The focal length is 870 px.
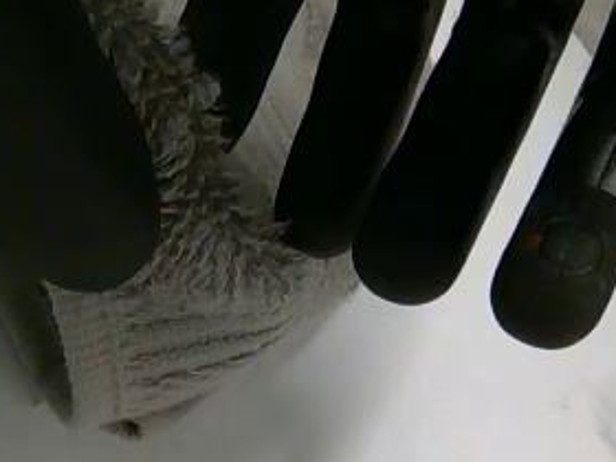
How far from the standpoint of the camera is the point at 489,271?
0.297m

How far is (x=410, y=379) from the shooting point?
22.6cm

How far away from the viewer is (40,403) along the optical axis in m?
0.146

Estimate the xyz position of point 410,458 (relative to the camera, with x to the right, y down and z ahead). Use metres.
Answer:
(0.025, 0.055, 0.207)

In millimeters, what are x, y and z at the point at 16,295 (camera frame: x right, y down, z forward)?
(-53, 12, 155)

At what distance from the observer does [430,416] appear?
223 mm

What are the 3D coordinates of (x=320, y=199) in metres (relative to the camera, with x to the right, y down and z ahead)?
(0.002, -0.005, 0.141)

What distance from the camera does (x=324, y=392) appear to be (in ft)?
0.654

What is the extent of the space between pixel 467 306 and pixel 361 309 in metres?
0.056

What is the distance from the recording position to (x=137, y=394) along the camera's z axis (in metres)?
0.146

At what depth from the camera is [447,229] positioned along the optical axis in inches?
4.97

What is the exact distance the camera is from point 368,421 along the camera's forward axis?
0.670ft

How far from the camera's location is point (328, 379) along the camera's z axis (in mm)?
204
